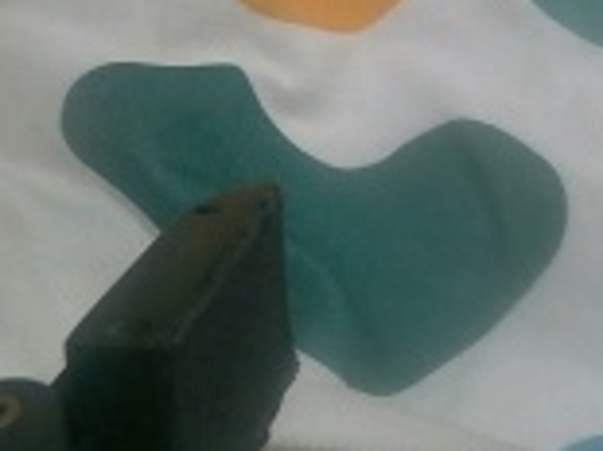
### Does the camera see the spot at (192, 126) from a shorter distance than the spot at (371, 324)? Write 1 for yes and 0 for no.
0

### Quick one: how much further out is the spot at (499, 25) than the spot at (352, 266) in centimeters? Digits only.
3.6

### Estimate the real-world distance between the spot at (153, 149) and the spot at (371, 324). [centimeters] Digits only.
6.6

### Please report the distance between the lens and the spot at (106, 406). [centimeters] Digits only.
7.2

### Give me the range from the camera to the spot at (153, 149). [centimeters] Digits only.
20.6

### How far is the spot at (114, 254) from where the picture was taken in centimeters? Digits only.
19.4

